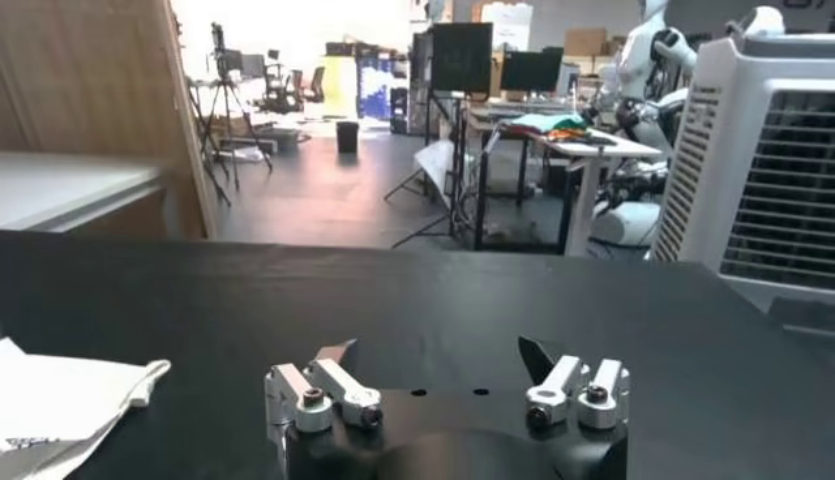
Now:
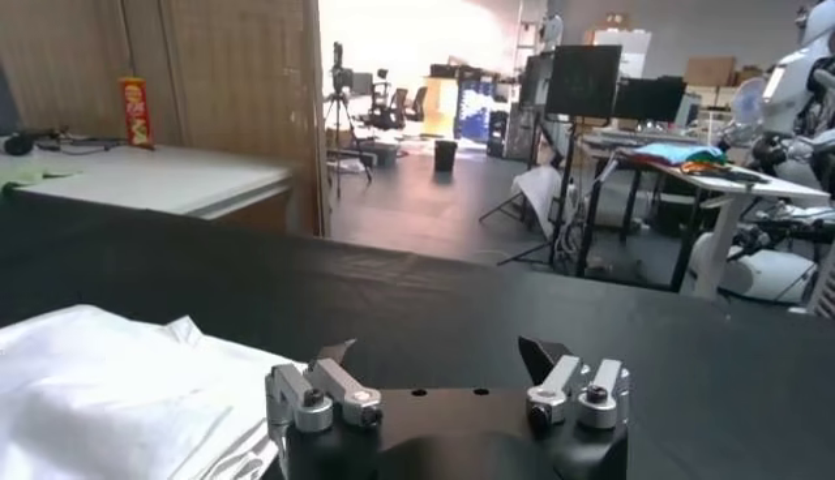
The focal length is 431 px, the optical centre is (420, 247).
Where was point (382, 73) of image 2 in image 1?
[274, 54]
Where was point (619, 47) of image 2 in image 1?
[490, 24]
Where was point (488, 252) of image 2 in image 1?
[393, 230]
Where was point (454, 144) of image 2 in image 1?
[356, 124]
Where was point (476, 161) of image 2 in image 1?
[381, 139]
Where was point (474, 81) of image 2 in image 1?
[372, 58]
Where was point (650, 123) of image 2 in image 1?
[534, 93]
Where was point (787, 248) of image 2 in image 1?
[649, 198]
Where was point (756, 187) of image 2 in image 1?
[605, 149]
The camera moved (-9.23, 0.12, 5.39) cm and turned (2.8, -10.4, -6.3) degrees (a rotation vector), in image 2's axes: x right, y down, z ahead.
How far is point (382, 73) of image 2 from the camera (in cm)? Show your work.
Same point in image 1: (274, 54)
Lens distortion: small
With the camera's turn undone = (274, 54) rotated by (-2.8, 10.4, 6.3) degrees = (378, 76)
Disparity in x = 378 - 382 = -4 px, too small to triangulate
Depth ~ 596.7 cm
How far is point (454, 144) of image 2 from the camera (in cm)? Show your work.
Same point in image 1: (356, 124)
Lens distortion: small
With the camera's turn undone = (356, 124) rotated by (-2.8, 10.4, 6.3) degrees = (447, 145)
Disparity in x = 447 - 454 = -7 px, too small to triangulate
Depth ~ 540.3 cm
